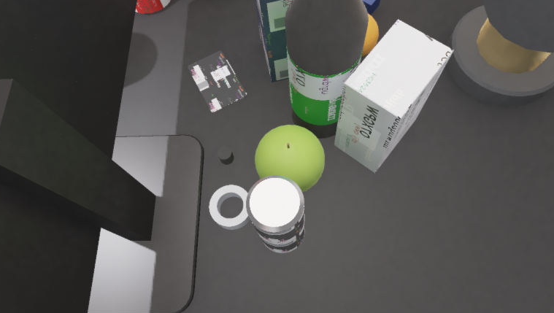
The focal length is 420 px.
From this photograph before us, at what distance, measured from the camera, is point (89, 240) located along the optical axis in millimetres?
403

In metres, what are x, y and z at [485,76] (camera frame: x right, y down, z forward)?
(0.259, -0.100, 0.514)

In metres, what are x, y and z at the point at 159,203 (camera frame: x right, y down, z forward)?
(-0.144, 0.057, 0.509)

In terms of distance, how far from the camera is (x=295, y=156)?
0.450 metres

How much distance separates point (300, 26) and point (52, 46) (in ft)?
0.690

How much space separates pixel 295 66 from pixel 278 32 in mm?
89

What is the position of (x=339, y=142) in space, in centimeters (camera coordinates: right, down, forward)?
(7.7, -1.7, 51.4)

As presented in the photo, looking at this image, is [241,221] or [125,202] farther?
[241,221]

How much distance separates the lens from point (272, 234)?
14.83 inches

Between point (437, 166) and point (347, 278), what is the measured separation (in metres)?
0.177

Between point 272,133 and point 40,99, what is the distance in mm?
231

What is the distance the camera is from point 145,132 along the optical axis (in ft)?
1.825

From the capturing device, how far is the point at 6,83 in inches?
10.25

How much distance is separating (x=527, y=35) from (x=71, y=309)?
51.8 centimetres

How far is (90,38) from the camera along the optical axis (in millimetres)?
411

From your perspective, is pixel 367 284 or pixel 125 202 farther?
pixel 367 284

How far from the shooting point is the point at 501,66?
1.671ft

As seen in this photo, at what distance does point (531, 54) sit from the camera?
47.6cm

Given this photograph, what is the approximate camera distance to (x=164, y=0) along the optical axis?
24.25 inches

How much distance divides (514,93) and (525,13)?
0.120 meters
